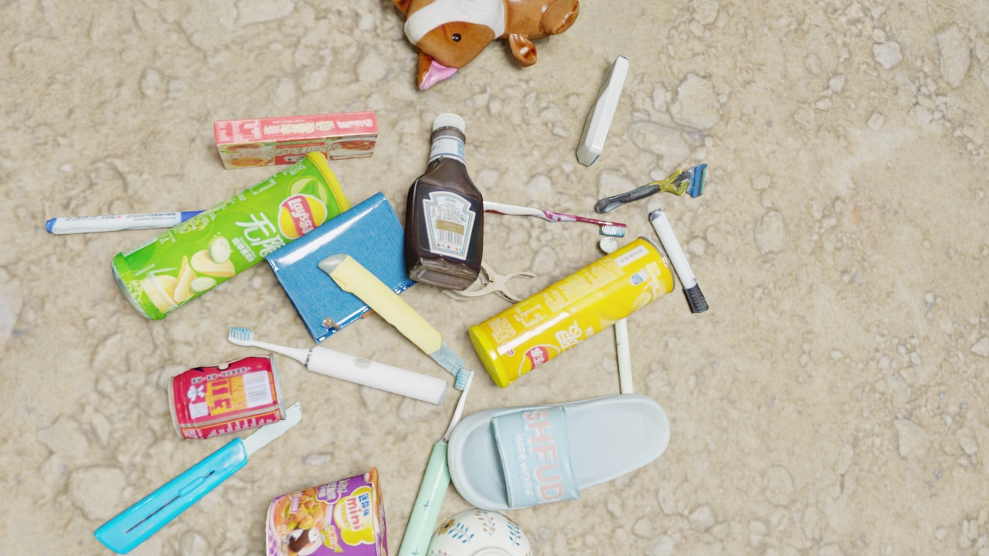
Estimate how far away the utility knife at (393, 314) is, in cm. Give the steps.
Edges: (327, 256), (469, 373)
True size across the view ~ 18.3 cm
Apparent size = sqrt((469 - 327)**2 + (373 - 256)**2) = 184 px
Focal length ~ 710 px
Depth = focal length * true size / apparent size = 710 * 18.3 / 184 = 70.6 cm
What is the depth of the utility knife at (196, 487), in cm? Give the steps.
Edges: (105, 546), (300, 410)
True size across the view ~ 22.4 cm
Apparent size = sqrt((300 - 105)**2 + (546 - 410)**2) = 238 px
Depth = focal length * true size / apparent size = 710 * 22.4 / 238 = 66.8 cm
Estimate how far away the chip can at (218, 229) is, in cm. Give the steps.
Edges: (124, 295), (339, 182)
True size across the view ~ 23.3 cm
Apparent size = sqrt((339 - 124)**2 + (295 - 182)**2) = 243 px
Depth = focal length * true size / apparent size = 710 * 23.3 / 243 = 68.1 cm
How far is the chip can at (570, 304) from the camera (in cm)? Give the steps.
Edges: (480, 361), (663, 257)
True size across the view ~ 21.9 cm
Apparent size = sqrt((663 - 480)**2 + (361 - 257)**2) = 210 px
Depth = focal length * true size / apparent size = 710 * 21.9 / 210 = 74.0 cm
